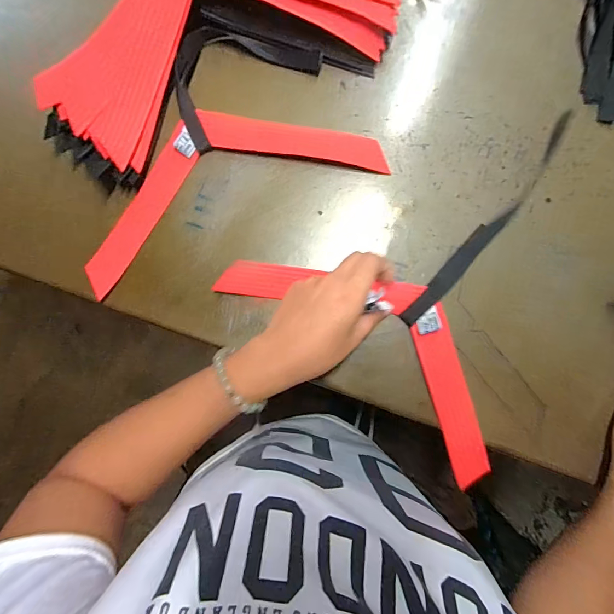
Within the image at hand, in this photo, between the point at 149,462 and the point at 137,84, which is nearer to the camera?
the point at 149,462

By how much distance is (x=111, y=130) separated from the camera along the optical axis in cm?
34.3

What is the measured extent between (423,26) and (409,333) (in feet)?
1.000

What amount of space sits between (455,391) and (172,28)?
1.400 feet

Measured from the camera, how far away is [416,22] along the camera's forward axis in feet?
1.201

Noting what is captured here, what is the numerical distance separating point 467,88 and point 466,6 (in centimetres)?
8.6

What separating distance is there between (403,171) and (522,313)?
0.589 feet

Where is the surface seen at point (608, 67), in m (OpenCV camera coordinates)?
(0.285, -0.227, 0.348)

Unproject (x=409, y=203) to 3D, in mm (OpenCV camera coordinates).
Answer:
(101, -102, 364)

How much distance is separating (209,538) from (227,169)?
310mm

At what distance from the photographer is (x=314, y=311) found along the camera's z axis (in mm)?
287

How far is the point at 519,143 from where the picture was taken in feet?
1.176

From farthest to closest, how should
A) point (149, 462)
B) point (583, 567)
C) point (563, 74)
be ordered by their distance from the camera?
point (563, 74), point (583, 567), point (149, 462)

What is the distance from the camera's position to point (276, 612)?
18.3 centimetres

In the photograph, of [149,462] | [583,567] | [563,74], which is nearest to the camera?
[149,462]

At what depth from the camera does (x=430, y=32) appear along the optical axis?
0.365 meters

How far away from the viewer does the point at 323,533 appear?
0.233m

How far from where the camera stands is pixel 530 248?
356 millimetres

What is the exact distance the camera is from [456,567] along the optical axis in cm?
25.1

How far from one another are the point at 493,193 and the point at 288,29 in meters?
0.252

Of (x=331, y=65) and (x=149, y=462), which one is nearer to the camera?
(x=149, y=462)

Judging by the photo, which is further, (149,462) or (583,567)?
(583,567)

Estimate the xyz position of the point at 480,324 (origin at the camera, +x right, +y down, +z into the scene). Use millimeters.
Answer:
(167, 17, 355)
